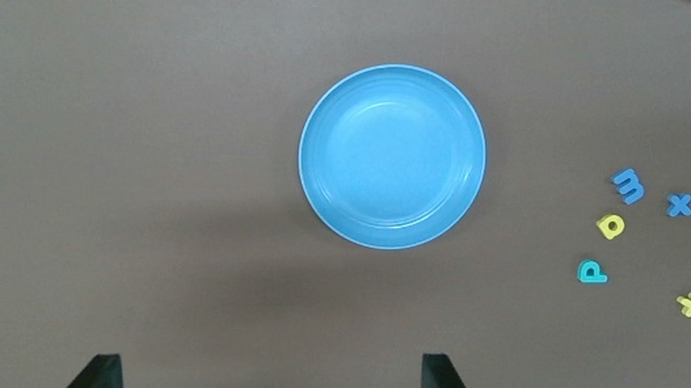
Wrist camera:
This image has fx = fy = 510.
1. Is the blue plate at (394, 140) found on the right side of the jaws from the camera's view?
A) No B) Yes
B)
